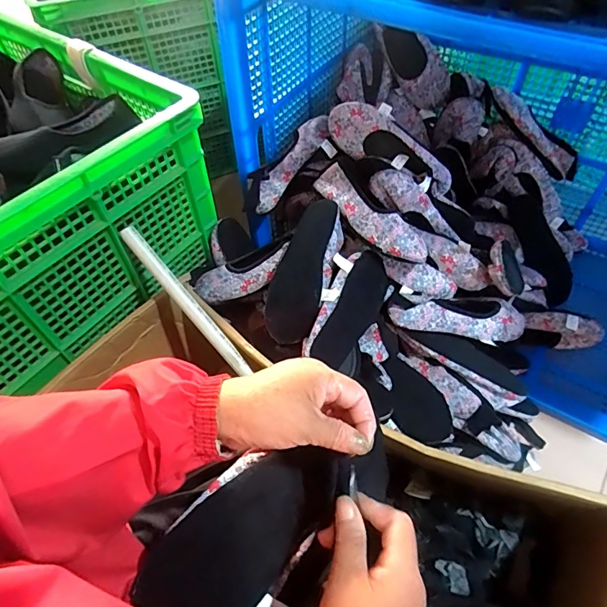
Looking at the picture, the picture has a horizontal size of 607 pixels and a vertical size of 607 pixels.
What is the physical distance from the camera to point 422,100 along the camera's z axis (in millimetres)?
1018

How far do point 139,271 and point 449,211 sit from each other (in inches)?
22.93

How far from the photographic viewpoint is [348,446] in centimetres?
33.8

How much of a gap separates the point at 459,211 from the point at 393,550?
684 mm

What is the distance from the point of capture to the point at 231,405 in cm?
31.7

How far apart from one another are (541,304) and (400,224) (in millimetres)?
412

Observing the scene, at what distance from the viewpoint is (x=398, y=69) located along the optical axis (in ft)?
3.316

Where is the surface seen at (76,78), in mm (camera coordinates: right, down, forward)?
(-443, -439, 863)

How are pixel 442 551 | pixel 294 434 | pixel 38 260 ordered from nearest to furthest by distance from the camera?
pixel 294 434 → pixel 38 260 → pixel 442 551

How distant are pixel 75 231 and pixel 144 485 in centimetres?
40.8

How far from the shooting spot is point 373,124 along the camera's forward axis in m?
0.801

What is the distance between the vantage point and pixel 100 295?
69.7cm

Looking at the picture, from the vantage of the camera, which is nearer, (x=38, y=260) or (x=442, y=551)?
(x=38, y=260)

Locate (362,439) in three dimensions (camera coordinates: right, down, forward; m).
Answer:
(0.045, 0.104, 0.341)

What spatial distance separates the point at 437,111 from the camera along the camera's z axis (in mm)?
1033

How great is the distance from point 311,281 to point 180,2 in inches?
30.55

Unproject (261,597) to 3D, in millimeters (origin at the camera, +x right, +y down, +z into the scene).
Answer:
(-33, 233, 350)

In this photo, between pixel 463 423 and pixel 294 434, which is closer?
pixel 294 434

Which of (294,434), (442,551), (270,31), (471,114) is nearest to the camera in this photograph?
(294,434)

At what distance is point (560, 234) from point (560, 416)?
459 millimetres

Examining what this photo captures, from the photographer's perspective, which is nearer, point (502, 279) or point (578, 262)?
point (502, 279)

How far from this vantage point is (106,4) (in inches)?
36.82

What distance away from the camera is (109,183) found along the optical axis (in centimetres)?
60.6
